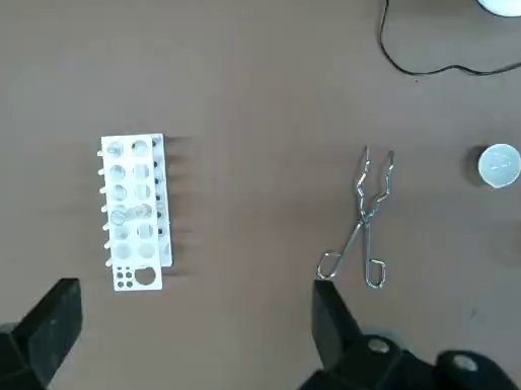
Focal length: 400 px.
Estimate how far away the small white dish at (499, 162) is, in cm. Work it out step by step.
Physical size ~ 6.8 cm
Edge pixels: (499, 144), (499, 187)
Apparent size = 187 - 144 = 43 px
Distance from the camera = focal length * physical size / apparent size = 400 * 6.8 / 43 = 63.3 cm
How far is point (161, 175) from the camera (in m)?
0.634
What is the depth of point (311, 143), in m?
0.632
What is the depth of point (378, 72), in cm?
61.8
